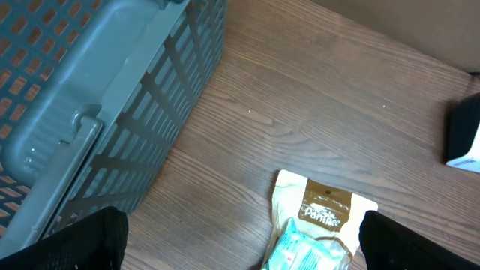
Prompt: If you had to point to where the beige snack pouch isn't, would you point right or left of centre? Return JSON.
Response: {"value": "left"}

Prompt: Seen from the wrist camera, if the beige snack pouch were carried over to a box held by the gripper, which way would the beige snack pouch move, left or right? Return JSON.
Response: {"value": "left"}

